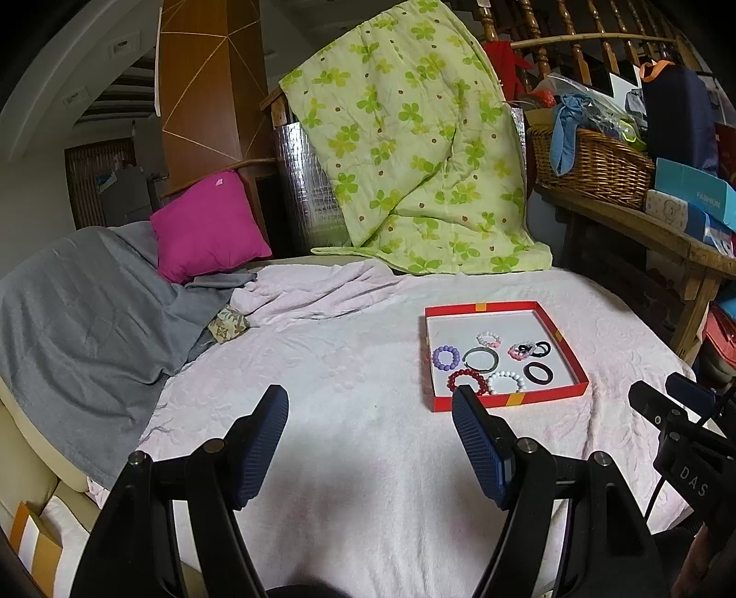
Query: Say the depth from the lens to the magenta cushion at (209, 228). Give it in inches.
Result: 30.5 inches
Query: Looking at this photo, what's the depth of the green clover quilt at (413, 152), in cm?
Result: 88.8 centimetres
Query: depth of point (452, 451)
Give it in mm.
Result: 337 millimetres
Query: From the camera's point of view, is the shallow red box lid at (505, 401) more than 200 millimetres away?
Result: yes
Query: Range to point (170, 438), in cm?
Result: 39.8 centimetres
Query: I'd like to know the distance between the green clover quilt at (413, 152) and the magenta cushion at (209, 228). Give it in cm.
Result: 75.2 centimetres
